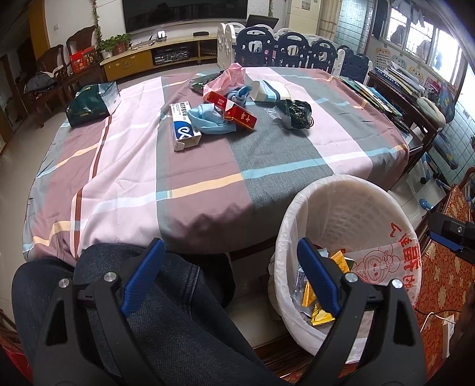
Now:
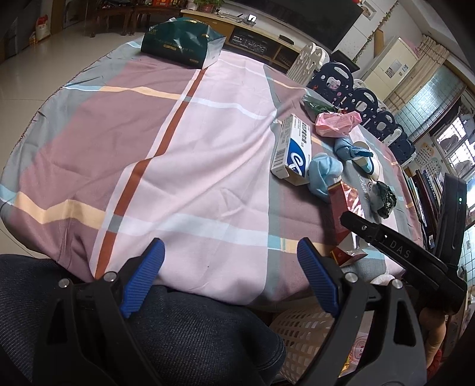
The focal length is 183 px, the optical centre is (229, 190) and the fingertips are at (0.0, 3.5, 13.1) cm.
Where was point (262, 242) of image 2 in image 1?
[152, 198]
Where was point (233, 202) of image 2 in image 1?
[126, 184]
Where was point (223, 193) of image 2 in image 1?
[118, 182]
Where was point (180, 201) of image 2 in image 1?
[102, 199]
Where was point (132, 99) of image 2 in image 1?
[74, 162]
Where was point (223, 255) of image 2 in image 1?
[128, 215]
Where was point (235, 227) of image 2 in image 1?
[133, 197]
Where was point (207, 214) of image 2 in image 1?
[111, 197]
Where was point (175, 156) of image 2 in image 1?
[95, 178]
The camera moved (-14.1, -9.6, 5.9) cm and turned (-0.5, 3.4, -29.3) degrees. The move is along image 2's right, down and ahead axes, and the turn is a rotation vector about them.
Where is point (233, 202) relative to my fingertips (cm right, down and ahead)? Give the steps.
Same point in image 1: (126, 184)
Lens distortion: too large to triangulate
Depth ≈ 16.8 cm
Right of the camera = (x − centre x) × depth / focal length = (233 − 229) × 16.8 / 183 = 0.4 cm
Down from the camera = (y − centre y) × depth / focal length = (202 − 190) × 16.8 / 183 = 1.1 cm
Offset = (right, down, depth) − fingertips = (0.4, 1.1, 16.8) − (0.0, 3.5, 13.1) = (0.4, -2.4, 3.7) cm
Would closing now pinch that exact spot? no
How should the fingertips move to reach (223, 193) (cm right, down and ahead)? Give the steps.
Same point in image 1: (118, 182)
Lens distortion: too large to triangulate
Depth ≈ 16.2 cm
Right of the camera = (x − centre x) × depth / focal length = (223 − 229) × 16.2 / 183 = -0.5 cm
Down from the camera = (y − centre y) × depth / focal length = (193 − 190) × 16.2 / 183 = 0.3 cm
Offset = (right, down, depth) − fingertips = (-0.5, 0.3, 16.2) − (0.0, 3.5, 13.1) = (-0.5, -3.2, 3.1) cm
Would closing now pinch that exact spot? no
